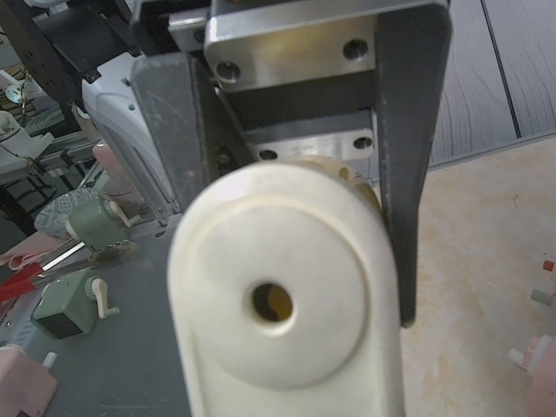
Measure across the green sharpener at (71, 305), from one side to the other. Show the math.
True size ≈ 8.5 cm
Edge pixels: (57, 278), (85, 333)
Size in pixels = √((85 - 57)² + (333 - 278)²) = 62 px
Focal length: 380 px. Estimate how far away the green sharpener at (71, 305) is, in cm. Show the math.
Depth = focal length × true size / size in pixels = 380 × 8.5 / 62 = 52.1 cm
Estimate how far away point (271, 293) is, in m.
0.08
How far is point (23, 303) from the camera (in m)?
0.63
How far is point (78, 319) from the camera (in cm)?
52.6
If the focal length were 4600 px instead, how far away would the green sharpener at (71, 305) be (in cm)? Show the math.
Depth = focal length × true size / size in pixels = 4600 × 8.5 / 62 = 630.6 cm
